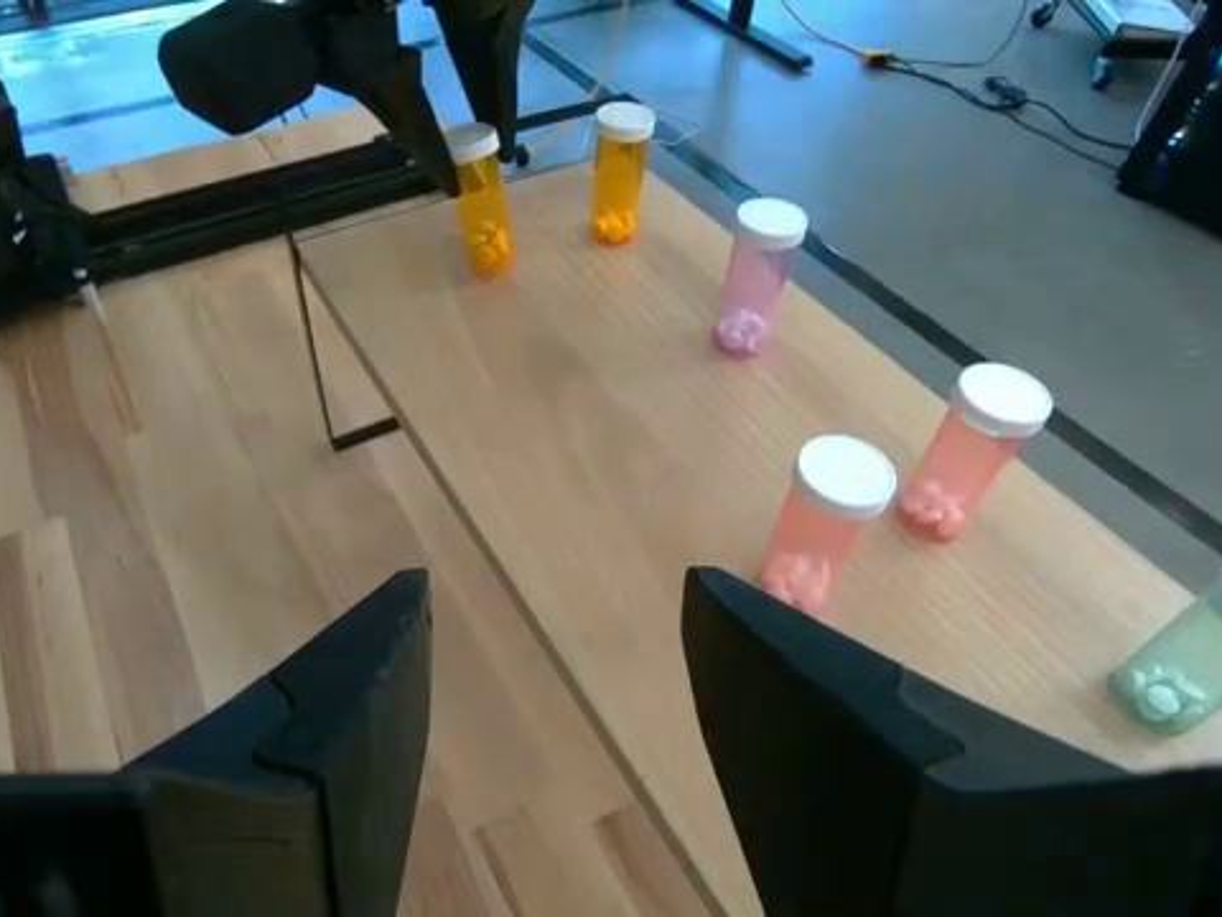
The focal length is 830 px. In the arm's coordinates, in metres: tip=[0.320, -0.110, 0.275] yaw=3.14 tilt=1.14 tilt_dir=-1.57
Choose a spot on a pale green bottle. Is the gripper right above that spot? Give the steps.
Pale green bottle: at (1207, 645)
Where the gripper would land: below the image
Gap right in the image: about 0.181 m
Gap up in the image: about 0.055 m
Image right, in the arm's axes = (cos(yaw), sin(yaw)) = (cos(3.14), sin(3.14)) = (-1.000, 0.002)
Image up, in the arm's axes = (-sin(yaw), cos(yaw)) = (-0.002, -1.000)
Move = gap right * image right + gap up * image up = 0.181 * (-1.000, 0.002) + 0.055 * (-0.002, -1.000) = (-0.181, -0.055) m
Target = tip + move = (0.320, -0.110) + (-0.181, -0.055) = (0.139, -0.165) m
Length of the move = sqrt((-0.181)^2 + (-0.055)^2) = 0.189 m
Lined up (within 0.02 m)? 0.189 >= 0.02, so no
